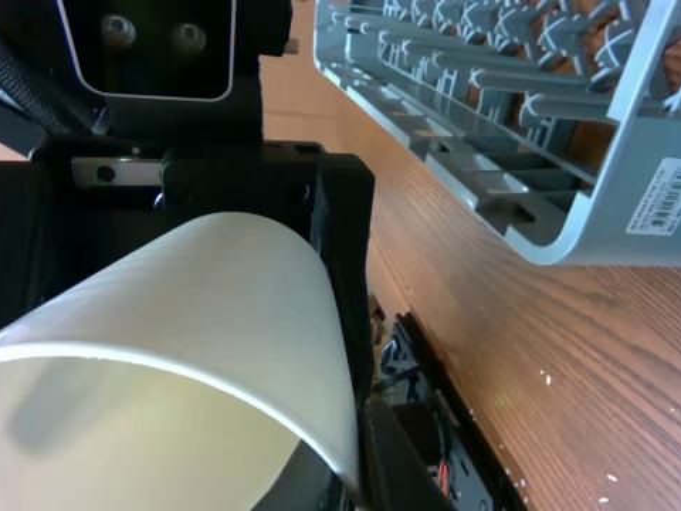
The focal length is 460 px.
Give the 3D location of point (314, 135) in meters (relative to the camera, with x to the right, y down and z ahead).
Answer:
(-0.048, -0.222, 0.854)

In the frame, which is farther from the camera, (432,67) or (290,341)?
(432,67)

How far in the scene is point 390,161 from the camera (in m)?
0.609

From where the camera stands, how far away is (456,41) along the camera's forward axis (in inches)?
15.78

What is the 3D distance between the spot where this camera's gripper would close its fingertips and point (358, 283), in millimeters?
44

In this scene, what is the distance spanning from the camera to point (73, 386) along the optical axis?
0.100m

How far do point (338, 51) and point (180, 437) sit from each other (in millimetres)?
538

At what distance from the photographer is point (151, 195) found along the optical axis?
15.8cm

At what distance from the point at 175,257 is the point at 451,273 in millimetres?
405

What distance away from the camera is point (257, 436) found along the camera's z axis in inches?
4.48

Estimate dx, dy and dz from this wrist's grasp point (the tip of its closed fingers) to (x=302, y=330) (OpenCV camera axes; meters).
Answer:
(-0.010, -0.021, -0.011)

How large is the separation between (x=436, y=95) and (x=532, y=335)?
0.745ft

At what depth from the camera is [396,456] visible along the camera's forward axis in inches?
2.66

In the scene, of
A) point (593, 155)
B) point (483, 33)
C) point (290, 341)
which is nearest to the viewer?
point (290, 341)

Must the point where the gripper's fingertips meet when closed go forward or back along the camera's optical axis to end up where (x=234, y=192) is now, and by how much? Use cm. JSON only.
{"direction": "forward", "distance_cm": 5.7}

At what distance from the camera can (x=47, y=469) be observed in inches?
3.74

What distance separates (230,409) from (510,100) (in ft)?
1.079

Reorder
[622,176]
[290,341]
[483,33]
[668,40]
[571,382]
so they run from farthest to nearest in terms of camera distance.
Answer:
[483,33] > [571,382] > [622,176] > [668,40] > [290,341]

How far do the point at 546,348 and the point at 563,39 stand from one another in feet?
0.703

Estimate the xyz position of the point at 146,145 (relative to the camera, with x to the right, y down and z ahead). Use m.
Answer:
(-0.064, -0.037, 0.154)

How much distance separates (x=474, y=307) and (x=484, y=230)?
0.074 meters

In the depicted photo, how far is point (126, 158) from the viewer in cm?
15.2

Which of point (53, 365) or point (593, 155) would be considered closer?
point (53, 365)

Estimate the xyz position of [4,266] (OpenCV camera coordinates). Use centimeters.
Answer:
(-7.6, 0.2, 10.7)

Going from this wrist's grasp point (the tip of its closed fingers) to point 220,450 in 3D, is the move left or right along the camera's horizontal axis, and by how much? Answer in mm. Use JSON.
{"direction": "left", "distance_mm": 32}

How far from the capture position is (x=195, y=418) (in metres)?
0.114

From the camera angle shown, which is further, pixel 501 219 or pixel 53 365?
pixel 501 219
